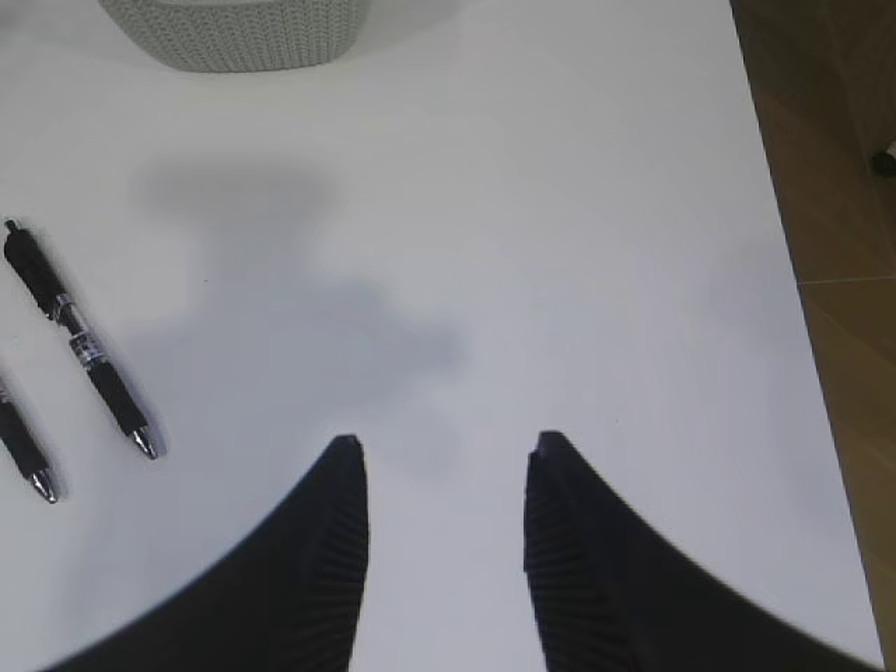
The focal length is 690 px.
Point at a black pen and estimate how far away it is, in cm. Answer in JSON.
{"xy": [23, 252], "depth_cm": 35.2}
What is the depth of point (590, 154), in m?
0.408
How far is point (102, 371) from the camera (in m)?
0.341
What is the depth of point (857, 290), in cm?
118.1
